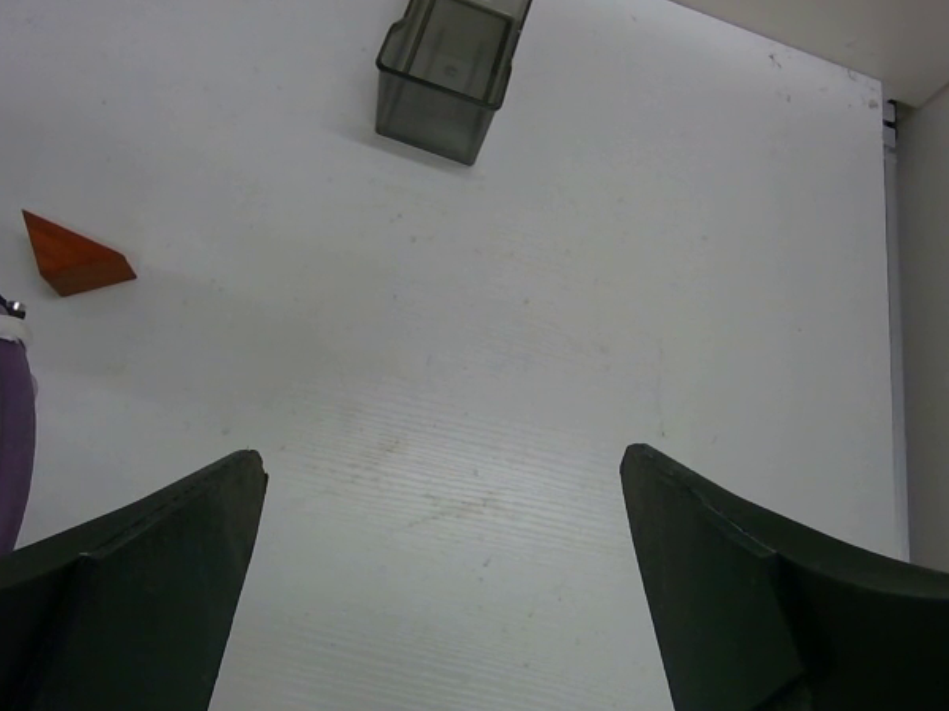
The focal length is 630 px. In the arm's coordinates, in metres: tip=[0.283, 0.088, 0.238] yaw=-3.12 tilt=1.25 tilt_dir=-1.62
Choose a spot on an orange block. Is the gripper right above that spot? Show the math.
Orange block: at (75, 265)
Where the gripper would land: (376, 551)
Offset right in the picture ~ -0.169 m
Offset up in the picture ~ 0.143 m
Picture right, in the arm's axes = (cos(yaw), sin(yaw)) = (cos(-3.12), sin(-3.12)) = (-1.000, -0.022)
Picture up, in the arm's axes = (-sin(yaw), cos(yaw)) = (0.022, -1.000)
Move = offset right * picture right + offset up * picture up = -0.169 * (-1.000, -0.022) + 0.143 * (0.022, -1.000) = (0.172, -0.139) m
New position = tip + move = (0.283, 0.088) + (0.172, -0.139) = (0.455, -0.051) m
Length of the move = sqrt(0.172**2 + (-0.139)**2) = 0.221 m
Lined up (within 0.02 m)? 0.221 >= 0.02, so no
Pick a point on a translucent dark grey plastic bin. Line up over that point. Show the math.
Translucent dark grey plastic bin: at (445, 57)
Where the gripper would land: (376, 551)
Offset right in the picture ~ 0.033 m
Offset up in the picture ~ 0.338 m
Picture right, in the arm's axes = (cos(yaw), sin(yaw)) = (cos(-3.12), sin(-3.12)) = (-1.000, -0.022)
Picture up, in the arm's axes = (-sin(yaw), cos(yaw)) = (0.022, -1.000)
Move = offset right * picture right + offset up * picture up = 0.033 * (-1.000, -0.022) + 0.338 * (0.022, -1.000) = (-0.026, -0.339) m
New position = tip + move = (0.283, 0.088) + (-0.026, -0.339) = (0.257, -0.251) m
Length of the move = sqrt((-0.026)**2 + (-0.339)**2) = 0.340 m
Lined up to begin with (within 0.02 m)? 0.340 >= 0.02, so no
